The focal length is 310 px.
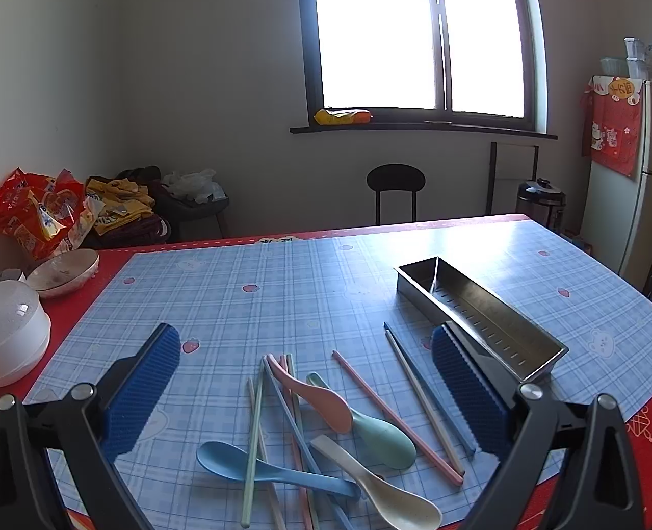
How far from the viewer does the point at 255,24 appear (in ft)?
3.399

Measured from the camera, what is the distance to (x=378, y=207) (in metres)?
1.315

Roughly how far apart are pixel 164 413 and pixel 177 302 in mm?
237

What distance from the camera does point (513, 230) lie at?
27.37 inches

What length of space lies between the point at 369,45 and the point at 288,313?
1.391 m

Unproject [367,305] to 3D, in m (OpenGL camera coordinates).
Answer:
(0.064, -0.062, -0.475)

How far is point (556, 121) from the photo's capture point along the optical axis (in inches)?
54.24

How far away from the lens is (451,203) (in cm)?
153.1

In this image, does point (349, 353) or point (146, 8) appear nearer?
point (349, 353)

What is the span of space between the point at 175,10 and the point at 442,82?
1.361 meters

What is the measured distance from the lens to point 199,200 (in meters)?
1.107

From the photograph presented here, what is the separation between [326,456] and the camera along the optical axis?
0.845 feet

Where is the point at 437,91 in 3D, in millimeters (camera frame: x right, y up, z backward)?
(598, 885, -1381)

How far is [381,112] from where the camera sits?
1.381 meters

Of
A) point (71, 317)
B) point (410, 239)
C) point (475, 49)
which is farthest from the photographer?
point (475, 49)

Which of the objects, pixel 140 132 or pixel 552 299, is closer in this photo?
pixel 552 299

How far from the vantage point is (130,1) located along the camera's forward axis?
2.745 feet

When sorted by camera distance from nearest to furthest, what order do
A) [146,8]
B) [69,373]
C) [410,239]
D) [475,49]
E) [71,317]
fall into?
[69,373] → [71,317] → [410,239] → [146,8] → [475,49]

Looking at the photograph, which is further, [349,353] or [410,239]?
[410,239]

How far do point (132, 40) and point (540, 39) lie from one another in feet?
7.289

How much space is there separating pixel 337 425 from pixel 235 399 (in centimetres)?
12.0

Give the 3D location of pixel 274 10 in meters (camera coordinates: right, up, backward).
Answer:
(-0.208, 1.098, -1.019)

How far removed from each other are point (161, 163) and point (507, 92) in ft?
6.350
